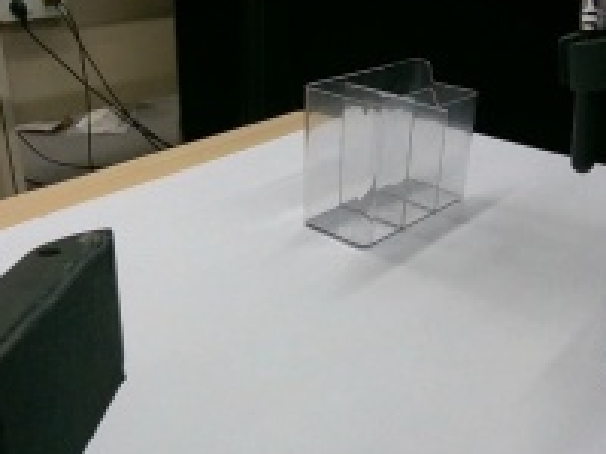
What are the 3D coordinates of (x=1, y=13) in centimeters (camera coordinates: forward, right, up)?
(155.5, -71.1, 50.5)

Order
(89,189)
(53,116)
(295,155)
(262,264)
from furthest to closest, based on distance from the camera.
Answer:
(53,116), (295,155), (89,189), (262,264)

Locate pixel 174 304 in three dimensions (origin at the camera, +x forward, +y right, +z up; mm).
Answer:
(382, -74, -44)

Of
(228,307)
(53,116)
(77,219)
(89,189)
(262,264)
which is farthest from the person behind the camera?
(53,116)

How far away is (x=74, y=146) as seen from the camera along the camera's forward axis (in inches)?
85.89

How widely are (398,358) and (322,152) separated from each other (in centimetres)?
15.7

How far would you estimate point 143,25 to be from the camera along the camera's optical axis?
5.869 feet

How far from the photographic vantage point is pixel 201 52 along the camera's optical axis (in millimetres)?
1568

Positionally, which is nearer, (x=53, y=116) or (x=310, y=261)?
(x=310, y=261)

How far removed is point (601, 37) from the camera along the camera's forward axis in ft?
1.009

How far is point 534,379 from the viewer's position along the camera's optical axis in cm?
32.6

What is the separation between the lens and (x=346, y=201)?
44.3 centimetres

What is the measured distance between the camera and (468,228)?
473 millimetres

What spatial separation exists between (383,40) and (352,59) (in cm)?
9.3

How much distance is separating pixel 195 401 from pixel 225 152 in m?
0.370

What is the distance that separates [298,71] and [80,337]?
151.1 centimetres

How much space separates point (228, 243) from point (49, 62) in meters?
1.416

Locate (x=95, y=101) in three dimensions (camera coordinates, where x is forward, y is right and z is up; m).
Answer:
(1.771, -0.556, 0.338)

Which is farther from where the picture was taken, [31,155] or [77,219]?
[31,155]

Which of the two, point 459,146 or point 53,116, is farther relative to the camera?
point 53,116

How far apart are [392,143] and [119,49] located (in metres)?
1.516

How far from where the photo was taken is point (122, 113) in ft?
6.339

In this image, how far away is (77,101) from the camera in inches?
68.62
